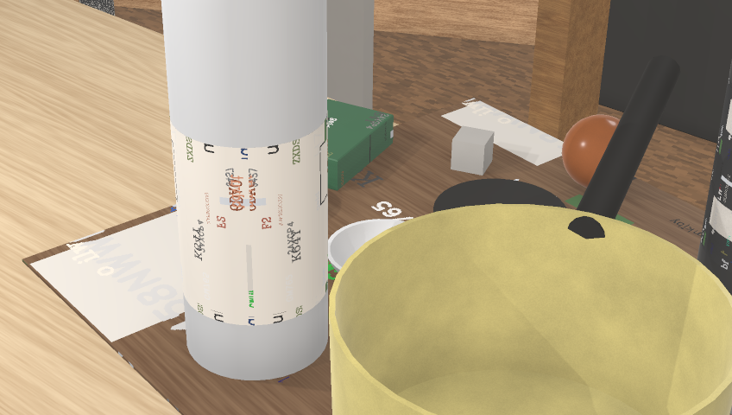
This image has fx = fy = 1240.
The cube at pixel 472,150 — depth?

Roughly 949 mm.

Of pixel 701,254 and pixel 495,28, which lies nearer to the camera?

Pixel 701,254.

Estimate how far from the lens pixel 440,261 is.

Roughly 692 mm.

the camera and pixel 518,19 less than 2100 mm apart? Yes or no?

No.

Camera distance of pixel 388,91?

Roughly 3336 mm.

